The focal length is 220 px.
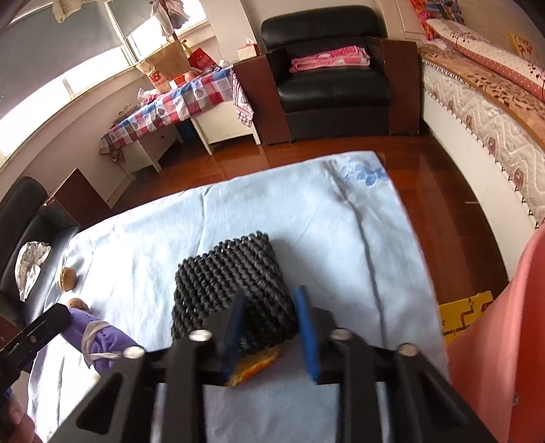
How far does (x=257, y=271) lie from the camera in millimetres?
138

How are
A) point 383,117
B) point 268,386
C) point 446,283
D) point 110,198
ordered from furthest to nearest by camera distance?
point 110,198 → point 383,117 → point 446,283 → point 268,386

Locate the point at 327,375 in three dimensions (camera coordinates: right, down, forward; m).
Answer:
(0.018, 0.050, 0.059)

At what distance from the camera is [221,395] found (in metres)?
0.107

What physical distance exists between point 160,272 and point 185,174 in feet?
4.454

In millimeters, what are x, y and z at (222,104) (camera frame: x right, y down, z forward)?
(-282, -676, 1149)

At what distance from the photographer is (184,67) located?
1294 millimetres

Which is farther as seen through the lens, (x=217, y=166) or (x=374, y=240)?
(x=217, y=166)

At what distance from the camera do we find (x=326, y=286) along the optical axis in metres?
0.135

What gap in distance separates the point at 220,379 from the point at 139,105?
6.614 feet

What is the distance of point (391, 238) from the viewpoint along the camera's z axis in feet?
0.448

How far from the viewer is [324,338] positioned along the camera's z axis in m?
0.072

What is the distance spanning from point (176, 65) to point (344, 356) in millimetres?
1820

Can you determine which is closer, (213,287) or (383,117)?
(213,287)

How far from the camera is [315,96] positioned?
955 mm

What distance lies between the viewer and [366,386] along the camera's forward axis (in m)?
0.047

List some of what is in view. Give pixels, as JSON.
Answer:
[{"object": "pink bin", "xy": [510, 335]}, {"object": "black woven net", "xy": [229, 277]}]

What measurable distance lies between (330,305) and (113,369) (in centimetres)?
11.8
